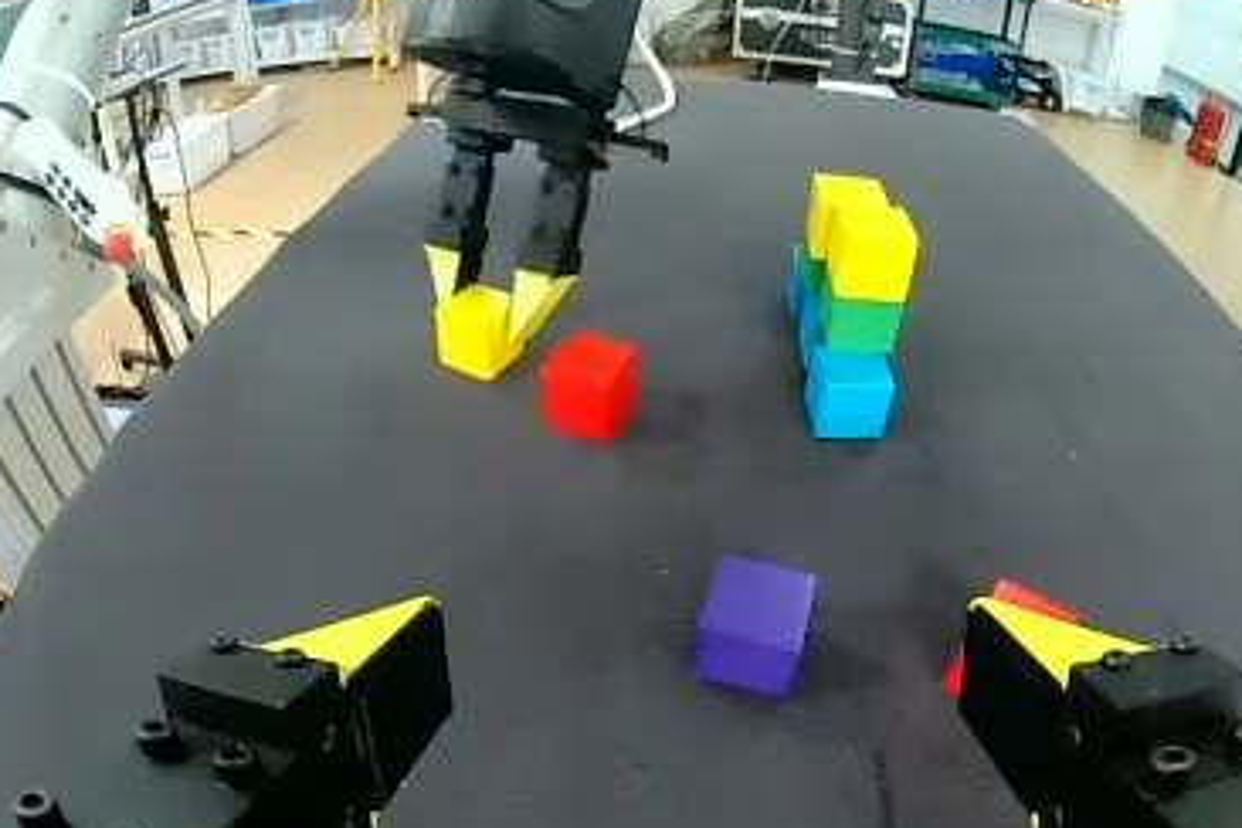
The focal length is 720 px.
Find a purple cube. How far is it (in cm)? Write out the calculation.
Pixel: (755, 622)
Opposite edges: (699, 613), (805, 639)
Size in the image = √((805 - 699)² + (639 - 613)²) = 109 px
Physical size ≈ 3.0 cm
Distance from the camera = focal length × physical size / size in the image = 720 × 3.0 / 109 = 19.8 cm
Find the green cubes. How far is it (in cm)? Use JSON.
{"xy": [853, 317], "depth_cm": 29.1}
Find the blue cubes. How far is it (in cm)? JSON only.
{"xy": [846, 391], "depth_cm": 29.2}
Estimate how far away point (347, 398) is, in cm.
29.7
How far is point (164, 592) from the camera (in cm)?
19.7
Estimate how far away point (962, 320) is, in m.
0.39
